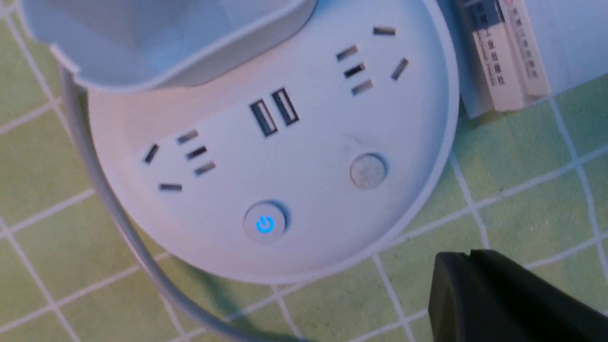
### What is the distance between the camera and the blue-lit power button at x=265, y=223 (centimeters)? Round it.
It's about 16 cm away.

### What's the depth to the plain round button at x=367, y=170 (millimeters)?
The depth is 154 mm.

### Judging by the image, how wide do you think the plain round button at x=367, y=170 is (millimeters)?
Best guess: 13 mm.

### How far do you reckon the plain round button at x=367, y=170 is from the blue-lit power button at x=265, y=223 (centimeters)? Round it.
Somewhere around 4 cm.

